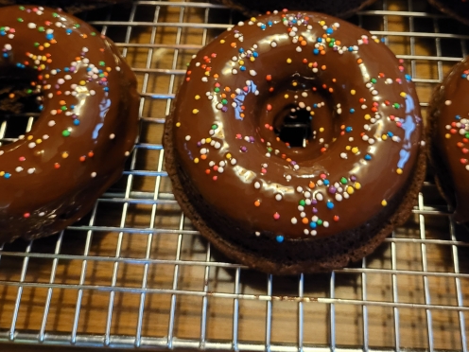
Question: How far away from the viewer does point (140, 229) sit? [cm] Tell me briefly.
Answer: The distance between the lens and point (140, 229) is 27.2 centimetres.

Question: need distance point (426, 176) to the chocolate donut near (296, 143)
[cm] Answer in a sentence.
Answer: From point (426, 176) to the chocolate donut near (296, 143) it is 4.5 centimetres.

Question: Range to the chocolate donut near (296, 143)? [cm] Answer in a sentence.
Answer: Along the camera's viewing axis, the chocolate donut near (296, 143) is 28.4 centimetres out.

Question: If you stretched a string from point (70, 129) straight to point (373, 237), how long would it be? [cm] Tell me briefly.
Answer: Point (70, 129) and point (373, 237) are 10.3 centimetres apart.

Question: Tell me the distance between the camera and point (426, 176). [cm] Tell me briefly.
Answer: The picture puts point (426, 176) at a depth of 27.8 centimetres.

Question: Would you say point (373, 237) lies more than 15 centimetres from where the camera is? Write 1 for yes and 0 for no.
Answer: 1

